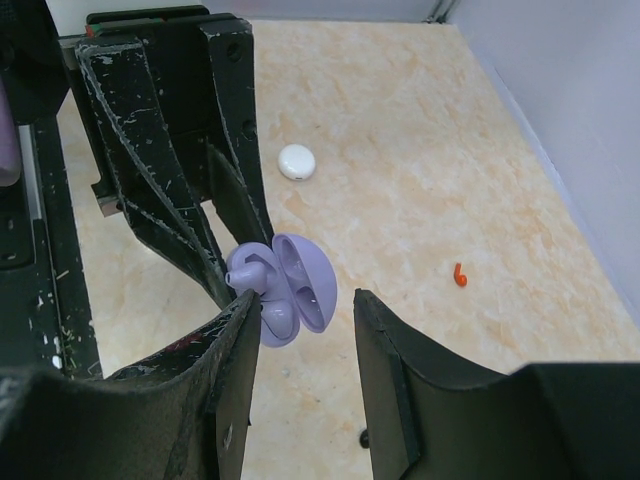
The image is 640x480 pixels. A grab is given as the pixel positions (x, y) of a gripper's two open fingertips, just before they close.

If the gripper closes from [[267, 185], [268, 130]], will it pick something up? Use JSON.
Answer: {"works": false, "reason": "misses"}

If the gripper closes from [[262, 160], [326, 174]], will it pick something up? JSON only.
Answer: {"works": true}

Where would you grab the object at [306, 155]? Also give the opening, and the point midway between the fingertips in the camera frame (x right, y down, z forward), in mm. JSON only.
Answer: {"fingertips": [[271, 154], [319, 176]], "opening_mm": 69, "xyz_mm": [-32, -101, 512]}

